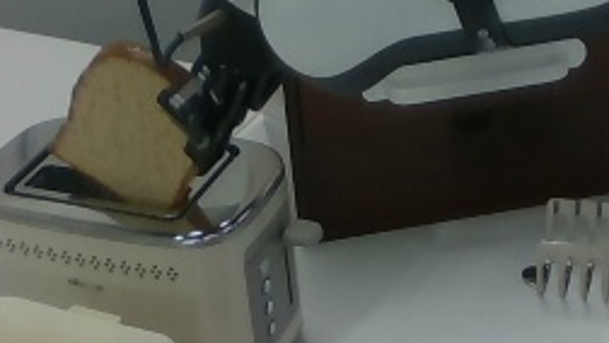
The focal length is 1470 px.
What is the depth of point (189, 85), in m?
1.001
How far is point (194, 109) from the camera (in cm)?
99.9
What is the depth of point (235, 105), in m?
1.034
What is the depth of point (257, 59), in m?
0.977
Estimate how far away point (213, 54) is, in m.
0.985
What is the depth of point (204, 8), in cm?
98.3
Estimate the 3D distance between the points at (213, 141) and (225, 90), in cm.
6.6
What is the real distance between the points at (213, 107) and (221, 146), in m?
0.060
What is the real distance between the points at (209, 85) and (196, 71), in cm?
1.4
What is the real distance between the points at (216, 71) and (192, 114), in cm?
3.4
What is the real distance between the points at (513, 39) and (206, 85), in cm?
30.9
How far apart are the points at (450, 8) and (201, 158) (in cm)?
37.9
